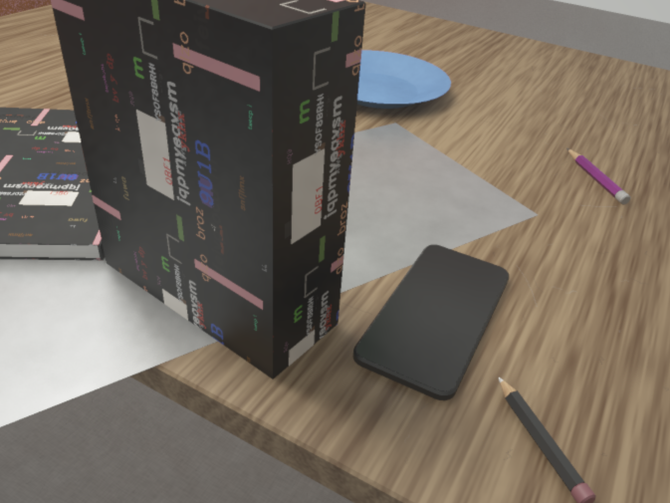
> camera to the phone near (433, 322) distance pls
About 42.3 cm
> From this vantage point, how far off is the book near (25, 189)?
About 51.4 cm
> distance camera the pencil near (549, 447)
About 34.4 cm
